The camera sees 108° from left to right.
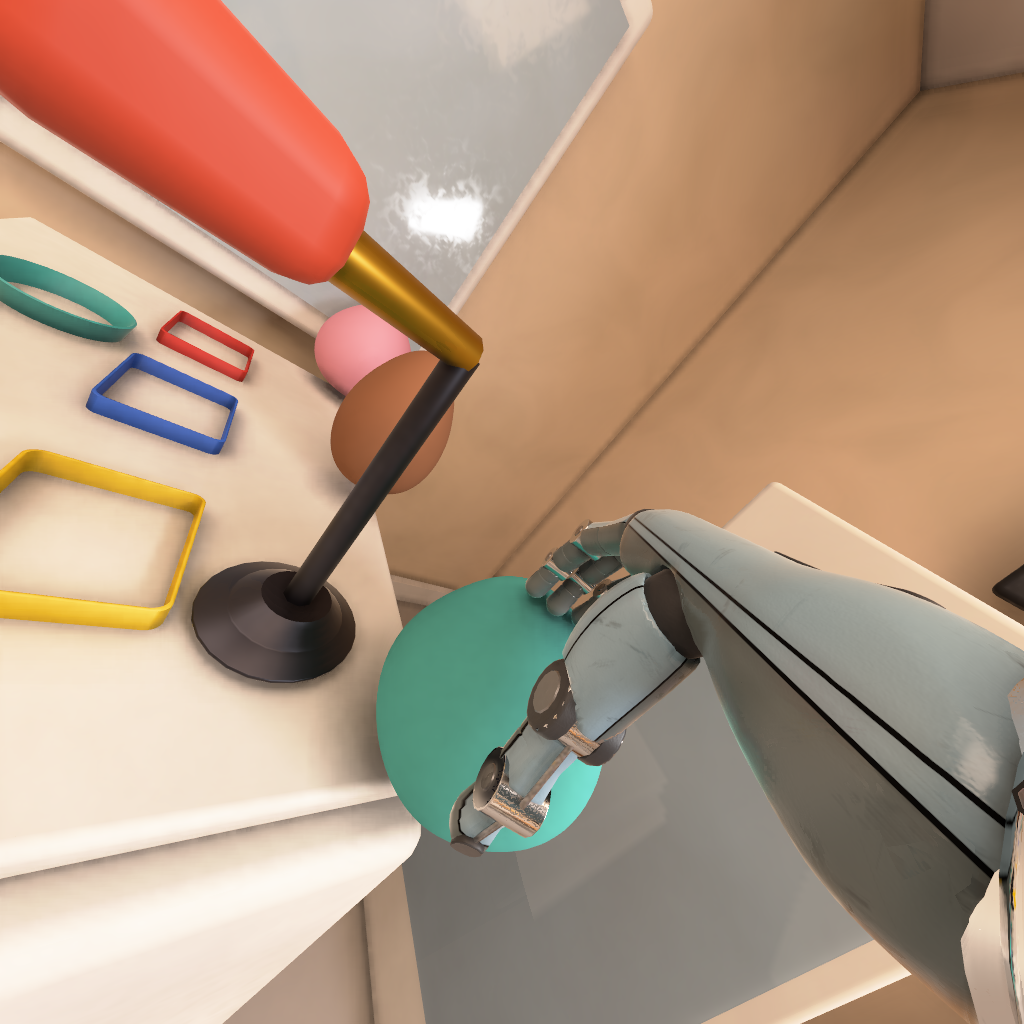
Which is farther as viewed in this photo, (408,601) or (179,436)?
(408,601)

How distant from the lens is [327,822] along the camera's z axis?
0.834 feet

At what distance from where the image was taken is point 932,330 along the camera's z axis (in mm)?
1045

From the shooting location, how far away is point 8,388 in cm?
32.2

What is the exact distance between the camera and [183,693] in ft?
0.776

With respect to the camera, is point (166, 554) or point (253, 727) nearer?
point (253, 727)

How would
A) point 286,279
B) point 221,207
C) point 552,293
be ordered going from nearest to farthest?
point 221,207 < point 286,279 < point 552,293

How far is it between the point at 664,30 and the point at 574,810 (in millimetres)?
1579

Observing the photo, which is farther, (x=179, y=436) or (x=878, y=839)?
(x=179, y=436)

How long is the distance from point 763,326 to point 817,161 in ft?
1.809

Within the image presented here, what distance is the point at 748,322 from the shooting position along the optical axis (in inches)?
56.41

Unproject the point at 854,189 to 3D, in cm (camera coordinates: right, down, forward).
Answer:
(123.7, -116.5, 132.6)

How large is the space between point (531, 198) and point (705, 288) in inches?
33.26

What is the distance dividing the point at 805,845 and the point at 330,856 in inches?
12.19

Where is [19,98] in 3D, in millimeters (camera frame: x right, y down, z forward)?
(-106, -89, 79)

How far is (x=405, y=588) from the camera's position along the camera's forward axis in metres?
1.653

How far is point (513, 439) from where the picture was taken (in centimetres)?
146.8

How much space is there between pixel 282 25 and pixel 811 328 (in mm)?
1577

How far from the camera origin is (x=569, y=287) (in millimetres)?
1199

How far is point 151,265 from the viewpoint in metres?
0.803

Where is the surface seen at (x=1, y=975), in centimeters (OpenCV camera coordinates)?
(-21.1, 19.1, 15.2)

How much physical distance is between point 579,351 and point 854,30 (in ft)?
3.821

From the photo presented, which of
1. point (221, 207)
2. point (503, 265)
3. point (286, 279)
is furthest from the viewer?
point (503, 265)
